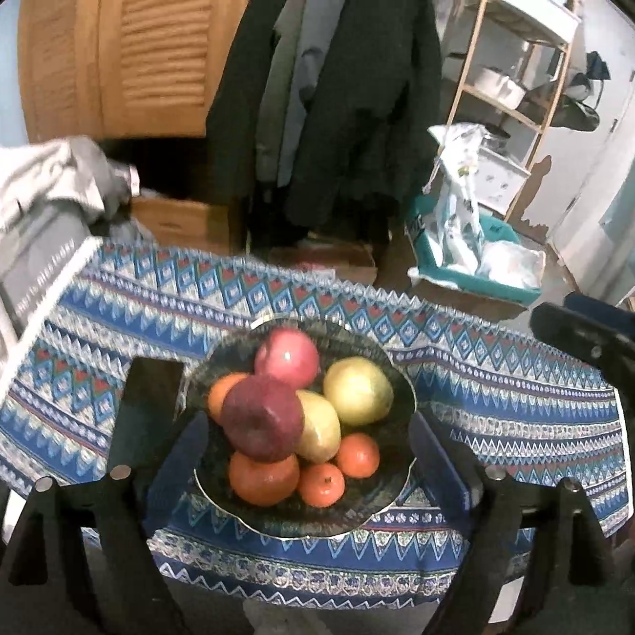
Can you estimate how wide the dark red apple seen at (263, 418) actually is? No need to be exact. Spell it out.
Seven centimetres.
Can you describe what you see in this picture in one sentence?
A dark bowl of assorted fruit sits on a table covered with a blue patterned cloth, with hanging clothes, a wooden cabinet and a shelf in the background.
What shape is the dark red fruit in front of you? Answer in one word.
Round
What distance is the dark bowl seen at (399, 391) from the camera at? No need to be exact. Spell it out.
Thirty-one centimetres.
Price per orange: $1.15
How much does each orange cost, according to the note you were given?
$1.15 per orange
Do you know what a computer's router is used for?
Directing data between networks
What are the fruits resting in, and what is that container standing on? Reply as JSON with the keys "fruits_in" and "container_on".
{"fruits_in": "dark bowl", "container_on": "blue patterned cloth"}
